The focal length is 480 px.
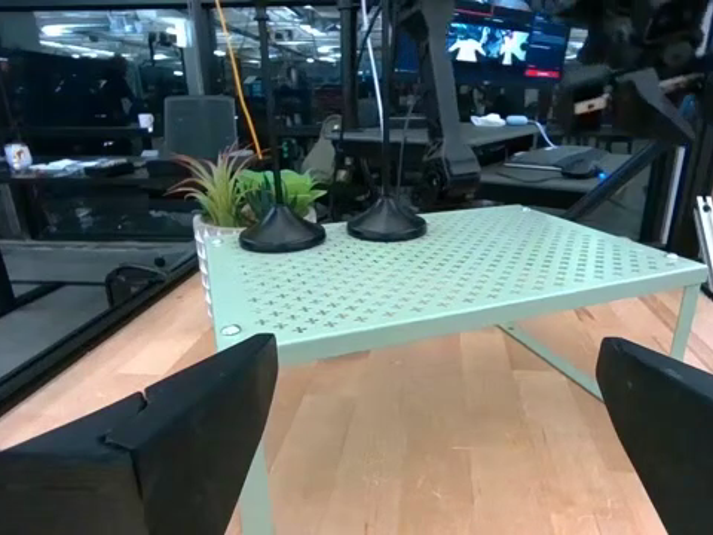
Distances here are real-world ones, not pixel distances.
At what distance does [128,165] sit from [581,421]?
217.0 centimetres

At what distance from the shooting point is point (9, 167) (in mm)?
2256

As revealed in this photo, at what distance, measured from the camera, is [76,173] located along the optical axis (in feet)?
6.88

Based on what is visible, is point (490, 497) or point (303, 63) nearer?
point (490, 497)

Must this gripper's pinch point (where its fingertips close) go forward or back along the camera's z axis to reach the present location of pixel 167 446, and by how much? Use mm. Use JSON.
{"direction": "back", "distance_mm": 41}

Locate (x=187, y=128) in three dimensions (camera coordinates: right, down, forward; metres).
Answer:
(-1.046, -0.867, 3.086)

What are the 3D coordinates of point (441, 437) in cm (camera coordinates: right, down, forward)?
(6.6, 13.1, 36.5)

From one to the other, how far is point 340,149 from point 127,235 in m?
2.84

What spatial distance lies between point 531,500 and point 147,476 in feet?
1.00

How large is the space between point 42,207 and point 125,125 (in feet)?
2.81

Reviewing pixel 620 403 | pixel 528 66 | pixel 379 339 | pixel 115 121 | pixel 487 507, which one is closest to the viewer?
pixel 620 403

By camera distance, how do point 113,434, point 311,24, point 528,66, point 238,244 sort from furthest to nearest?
point 311,24
point 528,66
point 238,244
point 113,434

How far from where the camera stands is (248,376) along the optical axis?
0.09 meters

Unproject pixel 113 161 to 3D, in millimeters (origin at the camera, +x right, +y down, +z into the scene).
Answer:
(-1091, -479, 2247)

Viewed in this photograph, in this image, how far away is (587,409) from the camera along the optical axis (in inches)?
15.32

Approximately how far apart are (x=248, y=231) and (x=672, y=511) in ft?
1.14

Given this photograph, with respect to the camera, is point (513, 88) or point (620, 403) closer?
point (620, 403)

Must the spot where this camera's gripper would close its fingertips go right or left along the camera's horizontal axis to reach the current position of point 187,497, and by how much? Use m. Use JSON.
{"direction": "left", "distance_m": 0.043}

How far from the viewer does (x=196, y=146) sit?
3065 mm

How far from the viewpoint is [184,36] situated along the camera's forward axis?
3507 mm

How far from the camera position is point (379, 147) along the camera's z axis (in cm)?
124.5

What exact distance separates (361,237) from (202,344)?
0.765 ft

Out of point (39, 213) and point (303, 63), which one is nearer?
point (303, 63)

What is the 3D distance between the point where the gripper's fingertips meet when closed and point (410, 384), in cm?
34.0

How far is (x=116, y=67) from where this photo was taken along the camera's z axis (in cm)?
358.6

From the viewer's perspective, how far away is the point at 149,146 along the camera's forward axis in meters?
3.59

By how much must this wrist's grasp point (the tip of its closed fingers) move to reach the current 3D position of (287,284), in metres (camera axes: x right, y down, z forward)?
(-0.060, -0.010, 0.196)
